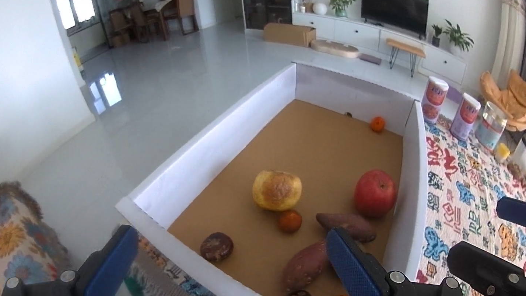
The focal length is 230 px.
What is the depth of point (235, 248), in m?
0.28
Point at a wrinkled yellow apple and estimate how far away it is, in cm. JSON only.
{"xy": [275, 190], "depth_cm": 28.2}
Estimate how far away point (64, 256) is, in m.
0.60
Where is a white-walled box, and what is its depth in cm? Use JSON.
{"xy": [169, 190], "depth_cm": 28.7}
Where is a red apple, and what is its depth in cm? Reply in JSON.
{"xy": [376, 192], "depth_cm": 26.0}
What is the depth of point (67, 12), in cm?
306.4
